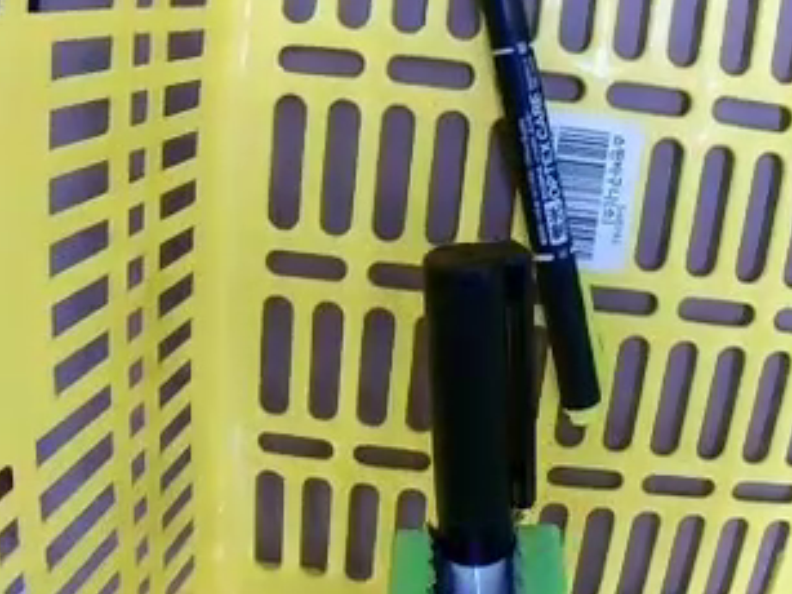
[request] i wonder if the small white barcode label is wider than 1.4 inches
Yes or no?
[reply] no
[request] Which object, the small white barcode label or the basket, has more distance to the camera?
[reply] the small white barcode label
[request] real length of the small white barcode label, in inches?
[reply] 1.6 inches
